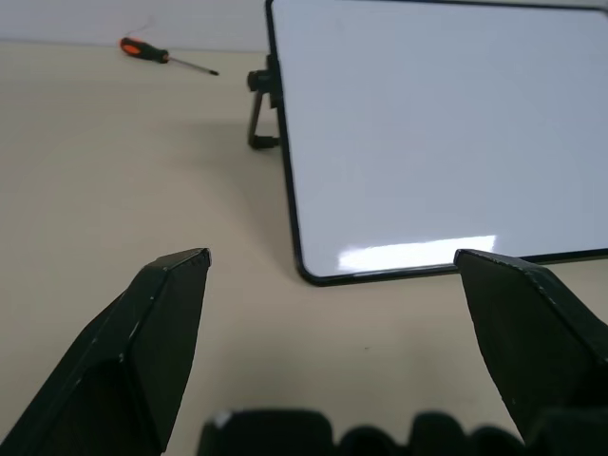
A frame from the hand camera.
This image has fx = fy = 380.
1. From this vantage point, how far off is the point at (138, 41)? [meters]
0.44 m
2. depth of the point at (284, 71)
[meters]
0.23 m
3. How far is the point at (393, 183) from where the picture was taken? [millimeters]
223 mm
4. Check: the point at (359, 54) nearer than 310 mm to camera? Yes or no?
yes
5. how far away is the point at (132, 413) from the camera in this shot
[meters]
0.06 m
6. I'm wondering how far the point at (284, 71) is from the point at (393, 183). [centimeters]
10 cm
